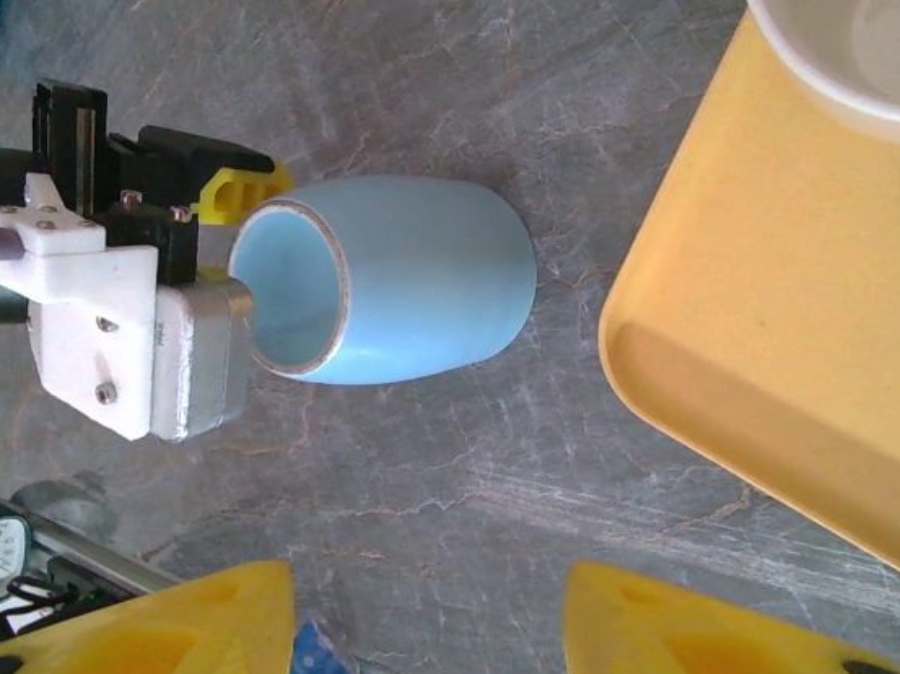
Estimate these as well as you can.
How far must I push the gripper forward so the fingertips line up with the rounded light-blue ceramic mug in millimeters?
122 mm
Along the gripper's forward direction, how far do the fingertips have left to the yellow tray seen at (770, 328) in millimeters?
129 mm
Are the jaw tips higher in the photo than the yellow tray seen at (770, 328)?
no
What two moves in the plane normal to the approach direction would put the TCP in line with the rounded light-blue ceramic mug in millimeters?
left: 15 mm, then up: 5 mm
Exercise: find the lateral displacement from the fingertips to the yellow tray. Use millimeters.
right: 117 mm
